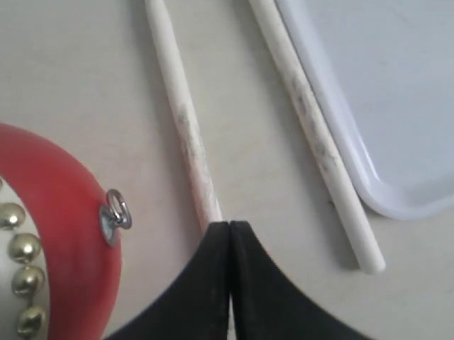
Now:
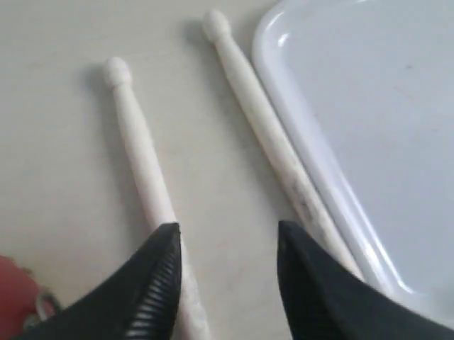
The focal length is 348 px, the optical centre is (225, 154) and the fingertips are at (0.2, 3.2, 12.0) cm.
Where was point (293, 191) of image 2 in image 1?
[292, 87]
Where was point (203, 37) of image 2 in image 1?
out of view
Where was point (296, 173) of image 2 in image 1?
[295, 72]
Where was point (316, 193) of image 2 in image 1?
[312, 92]
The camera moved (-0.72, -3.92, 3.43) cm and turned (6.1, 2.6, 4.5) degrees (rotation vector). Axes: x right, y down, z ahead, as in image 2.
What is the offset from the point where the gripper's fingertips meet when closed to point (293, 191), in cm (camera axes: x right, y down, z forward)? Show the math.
In image 1: (292, 87)
Lens distortion: small
With the camera's turn undone = (292, 87) rotated by (-6.1, -2.6, -4.5) degrees = (271, 121)
Disparity in y = 121 - 191 = -70 px
Pixels from centre = 121 - 154 = -33 px
Depth = (focal length * move down - pixels from centre * move ahead) / disparity = (348 * (-3.92) - (-33) * 3.43) / (-70) = (-1364.16 - (-113.19)) / (-70) = -1250.97 / (-70) = 17.9 cm
Right of the camera = (x - centre x) * depth / focal length = (293 - 225) * 17.9 / 348 = 3.5 cm
Down from the camera = (y - centre y) * depth / focal length = (191 - 154) * 17.9 / 348 = 1.9 cm
From the fingertips = (right, down, depth) - fingertips = (3.5, 1.9, 17.9) - (0.2, 3.2, 12.0) = (3.3, -1.3, 5.9) cm
Would closing now pinch that exact spot? no
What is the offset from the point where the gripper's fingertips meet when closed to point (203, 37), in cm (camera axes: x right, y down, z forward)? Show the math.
In image 1: out of view, so can't triangulate
Estimated depth: about 19.9 cm
Right of the camera = (x - centre x) * depth / focal length = (203 - 225) * 19.9 / 348 = -1.3 cm
Down from the camera = (y - centre y) * depth / focal length = (37 - 154) * 19.9 / 348 = -6.7 cm
From the fingertips = (right, down, depth) - fingertips = (-1.3, -6.7, 19.9) - (0.2, 3.2, 12.0) = (-1.5, -9.9, 7.9) cm
Would closing now pinch that exact spot? no
